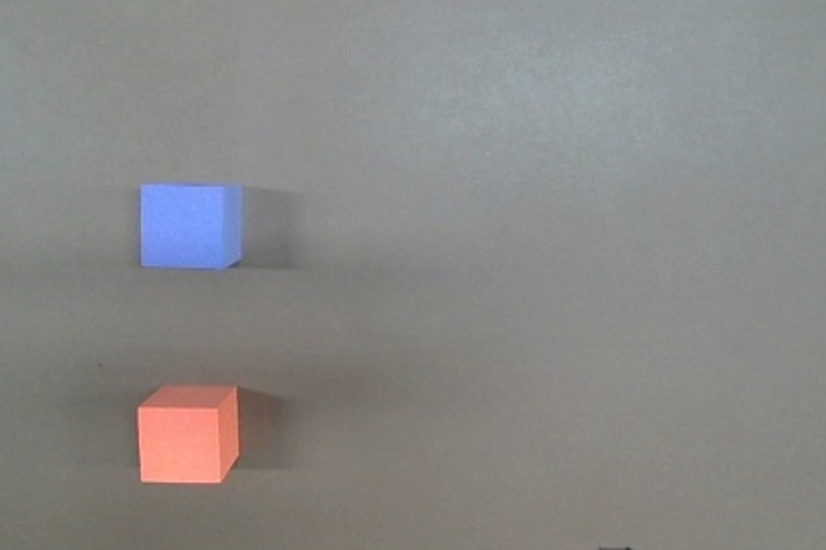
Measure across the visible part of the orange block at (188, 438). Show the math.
Actual span ≈ 7.6 cm
Edges: (188, 386), (188, 481)
Span in pixels = 481 − 386 = 95 px
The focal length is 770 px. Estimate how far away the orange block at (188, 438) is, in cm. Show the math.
Depth = focal length × actual span ÷ span in pixels = 770 × 7.6 ÷ 95 = 61.6 cm
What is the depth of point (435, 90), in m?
0.594
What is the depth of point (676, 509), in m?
0.649
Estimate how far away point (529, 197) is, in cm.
60.7
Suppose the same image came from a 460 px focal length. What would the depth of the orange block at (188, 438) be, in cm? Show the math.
Depth = focal length × actual span ÷ span in pixels = 460 × 7.6 ÷ 95 = 36.8 cm
